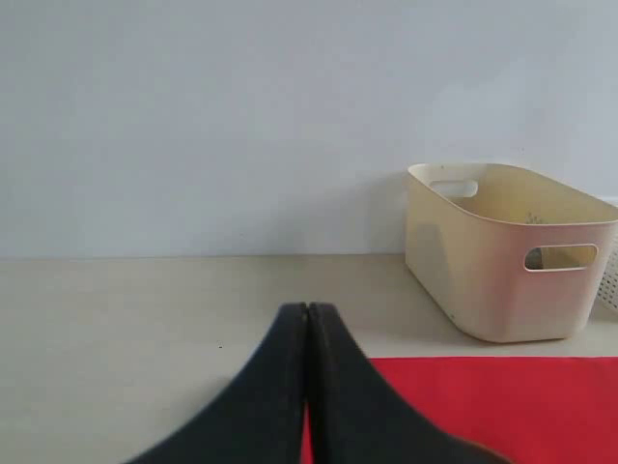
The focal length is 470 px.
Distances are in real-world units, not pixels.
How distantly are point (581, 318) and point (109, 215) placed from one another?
599 mm

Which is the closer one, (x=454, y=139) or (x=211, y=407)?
(x=211, y=407)

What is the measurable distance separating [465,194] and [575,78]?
0.21 m

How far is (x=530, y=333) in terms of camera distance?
0.51m

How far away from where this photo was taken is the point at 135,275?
0.64m

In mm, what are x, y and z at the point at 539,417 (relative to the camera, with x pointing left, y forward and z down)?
(-192, 397, 171)

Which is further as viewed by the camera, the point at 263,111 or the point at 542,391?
the point at 263,111

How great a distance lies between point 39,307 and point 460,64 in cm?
60.1

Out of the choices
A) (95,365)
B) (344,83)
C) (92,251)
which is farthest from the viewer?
(92,251)

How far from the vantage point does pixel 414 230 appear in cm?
63.2

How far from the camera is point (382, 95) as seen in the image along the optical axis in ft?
2.08

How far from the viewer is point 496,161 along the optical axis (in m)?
0.69

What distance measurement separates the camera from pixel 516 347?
0.51 metres

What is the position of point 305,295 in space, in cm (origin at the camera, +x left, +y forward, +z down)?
(0.2, 60.0, 10.7)

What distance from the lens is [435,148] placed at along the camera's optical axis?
2.195 feet

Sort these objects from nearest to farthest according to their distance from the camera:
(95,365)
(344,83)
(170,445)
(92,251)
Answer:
(170,445) → (95,365) → (344,83) → (92,251)

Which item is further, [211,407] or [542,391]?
[542,391]

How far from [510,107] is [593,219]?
0.20 m

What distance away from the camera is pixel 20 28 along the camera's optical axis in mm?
572

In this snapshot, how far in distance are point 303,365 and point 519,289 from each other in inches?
17.51

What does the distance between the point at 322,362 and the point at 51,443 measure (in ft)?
1.27

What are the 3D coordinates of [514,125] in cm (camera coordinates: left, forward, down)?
(-28.7, 66.6, -11.9)

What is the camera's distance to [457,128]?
2.169 feet
